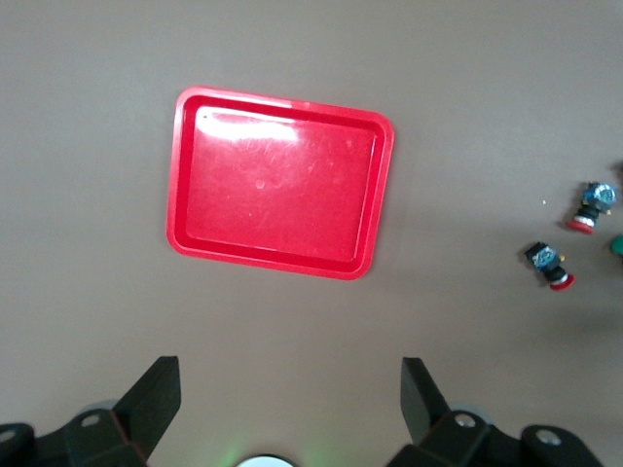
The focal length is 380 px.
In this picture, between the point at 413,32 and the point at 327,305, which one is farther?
the point at 327,305

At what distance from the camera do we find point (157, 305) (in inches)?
26.04

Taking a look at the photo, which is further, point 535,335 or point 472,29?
point 535,335

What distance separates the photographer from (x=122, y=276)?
25.67 inches

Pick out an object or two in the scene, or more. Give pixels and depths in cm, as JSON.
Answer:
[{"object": "empty red plastic tray", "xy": [280, 184], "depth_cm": 61.4}]

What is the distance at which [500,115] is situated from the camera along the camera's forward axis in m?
0.585

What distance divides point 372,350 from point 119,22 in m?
0.671

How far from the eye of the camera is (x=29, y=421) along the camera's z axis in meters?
0.716

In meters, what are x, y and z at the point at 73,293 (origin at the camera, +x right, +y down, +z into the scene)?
(-0.426, 0.098, 0.661)

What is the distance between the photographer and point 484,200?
613 mm

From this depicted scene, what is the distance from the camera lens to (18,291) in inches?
26.05

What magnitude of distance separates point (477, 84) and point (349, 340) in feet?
1.532

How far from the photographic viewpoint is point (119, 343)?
679mm

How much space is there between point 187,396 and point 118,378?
5.18 inches

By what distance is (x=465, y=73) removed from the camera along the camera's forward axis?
1.882 feet

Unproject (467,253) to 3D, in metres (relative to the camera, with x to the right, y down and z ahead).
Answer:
(0.257, 0.026, 0.631)

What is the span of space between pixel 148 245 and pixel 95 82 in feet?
0.887
